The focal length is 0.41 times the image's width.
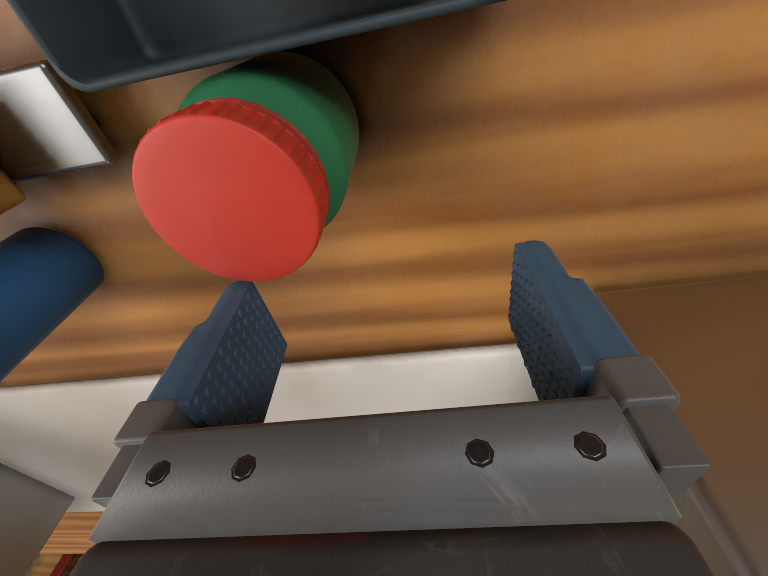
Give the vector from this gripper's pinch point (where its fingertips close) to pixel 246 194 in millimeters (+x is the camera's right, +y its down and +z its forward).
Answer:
(-42, -33, -31)

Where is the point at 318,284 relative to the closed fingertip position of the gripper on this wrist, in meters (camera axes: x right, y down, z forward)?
(-0.048, -0.007, 0.112)

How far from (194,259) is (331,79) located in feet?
0.32

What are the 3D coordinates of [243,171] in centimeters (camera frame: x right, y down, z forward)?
(-4.0, -3.3, 9.6)

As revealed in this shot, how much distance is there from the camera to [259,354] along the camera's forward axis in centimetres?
12.3

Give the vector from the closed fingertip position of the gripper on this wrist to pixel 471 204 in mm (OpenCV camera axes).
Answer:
(51, -54, 68)

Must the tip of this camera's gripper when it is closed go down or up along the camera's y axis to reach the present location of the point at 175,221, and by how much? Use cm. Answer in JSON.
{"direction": "up", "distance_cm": 2.6}

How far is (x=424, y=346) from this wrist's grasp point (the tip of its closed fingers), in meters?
0.16

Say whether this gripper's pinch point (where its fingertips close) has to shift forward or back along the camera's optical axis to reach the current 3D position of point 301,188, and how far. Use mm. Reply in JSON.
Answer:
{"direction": "back", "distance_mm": 33}

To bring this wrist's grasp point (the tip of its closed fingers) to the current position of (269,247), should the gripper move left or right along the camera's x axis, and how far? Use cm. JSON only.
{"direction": "left", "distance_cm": 3.9}

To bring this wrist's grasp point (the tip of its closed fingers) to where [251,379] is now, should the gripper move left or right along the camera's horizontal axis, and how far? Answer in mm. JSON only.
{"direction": "left", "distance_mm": 47}

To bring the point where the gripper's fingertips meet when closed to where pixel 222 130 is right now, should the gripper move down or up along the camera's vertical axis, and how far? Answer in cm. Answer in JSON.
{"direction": "up", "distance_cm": 4.6}

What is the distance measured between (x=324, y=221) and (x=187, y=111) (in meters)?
0.05

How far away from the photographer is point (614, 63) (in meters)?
0.15

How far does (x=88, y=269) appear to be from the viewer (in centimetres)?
22.4

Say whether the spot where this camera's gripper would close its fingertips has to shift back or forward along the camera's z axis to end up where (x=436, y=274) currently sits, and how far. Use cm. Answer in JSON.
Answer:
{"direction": "forward", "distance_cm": 10.3}

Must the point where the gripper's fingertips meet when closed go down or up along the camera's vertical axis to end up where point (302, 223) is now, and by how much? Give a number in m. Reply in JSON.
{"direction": "up", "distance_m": 0.025}

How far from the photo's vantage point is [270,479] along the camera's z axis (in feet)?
0.20

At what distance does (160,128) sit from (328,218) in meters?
0.06

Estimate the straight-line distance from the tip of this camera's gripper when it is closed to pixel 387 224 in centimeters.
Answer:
9.0
